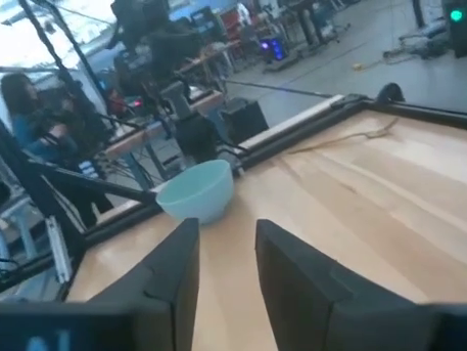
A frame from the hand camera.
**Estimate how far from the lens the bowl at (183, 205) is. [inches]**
approx. 22.2 in

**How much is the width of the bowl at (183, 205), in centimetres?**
approx. 13.2 cm

